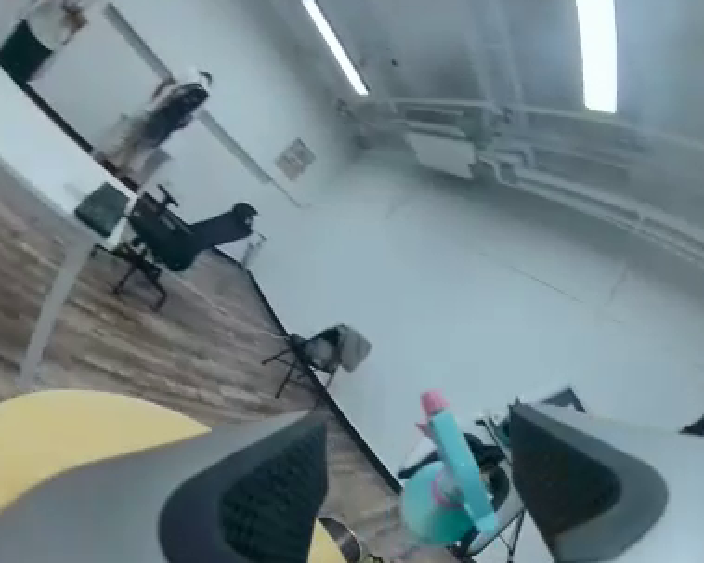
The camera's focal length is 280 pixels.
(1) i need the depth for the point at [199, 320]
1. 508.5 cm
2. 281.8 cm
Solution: 2
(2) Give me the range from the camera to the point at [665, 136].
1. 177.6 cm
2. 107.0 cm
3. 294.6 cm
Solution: 2
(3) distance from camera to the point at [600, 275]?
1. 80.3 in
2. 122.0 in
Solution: 1
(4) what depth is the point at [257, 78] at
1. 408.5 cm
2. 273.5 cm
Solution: 1
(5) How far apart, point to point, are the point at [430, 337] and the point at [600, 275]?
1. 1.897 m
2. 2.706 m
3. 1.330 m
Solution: 1
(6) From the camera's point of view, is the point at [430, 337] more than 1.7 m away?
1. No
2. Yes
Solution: 2
